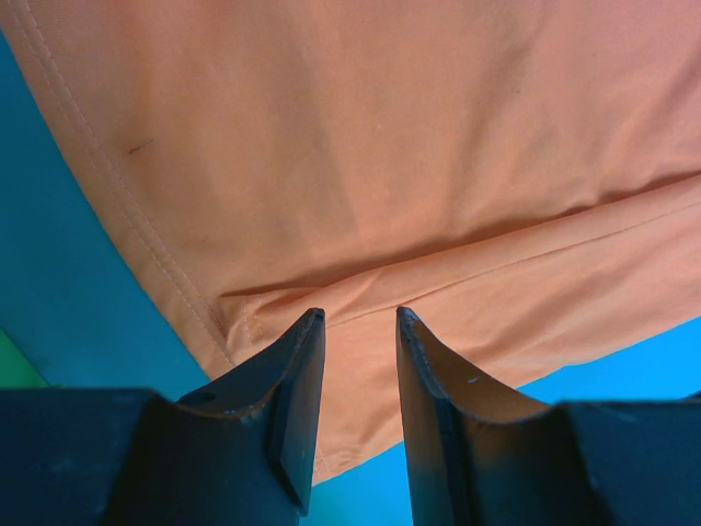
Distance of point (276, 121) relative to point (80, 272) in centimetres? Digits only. 9.2
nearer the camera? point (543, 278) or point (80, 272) point (80, 272)
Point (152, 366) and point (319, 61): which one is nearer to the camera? point (319, 61)
